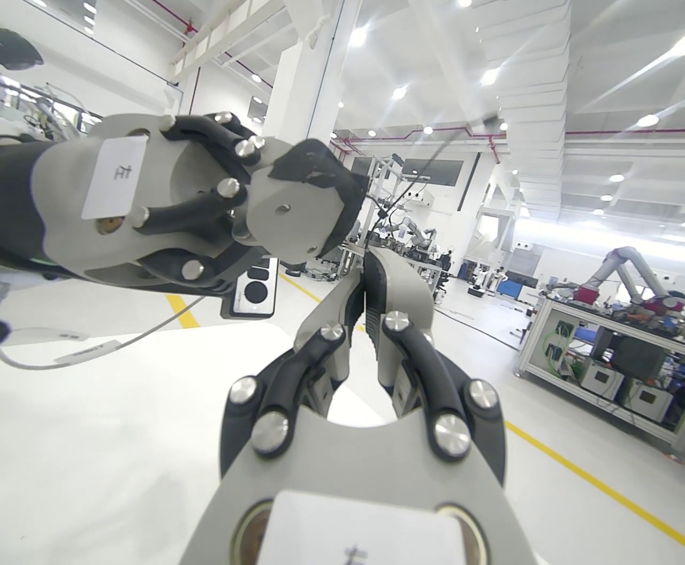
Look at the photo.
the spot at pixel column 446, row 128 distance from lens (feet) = 20.8
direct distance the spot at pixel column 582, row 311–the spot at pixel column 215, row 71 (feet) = 30.6
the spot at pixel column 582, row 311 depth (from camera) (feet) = 8.1
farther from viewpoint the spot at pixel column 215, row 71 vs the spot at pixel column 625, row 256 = spot at pixel column 215, row 71
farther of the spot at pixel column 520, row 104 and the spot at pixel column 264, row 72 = spot at pixel column 264, row 72
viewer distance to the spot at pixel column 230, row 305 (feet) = 0.6
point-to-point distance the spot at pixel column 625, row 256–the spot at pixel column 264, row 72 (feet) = 27.3
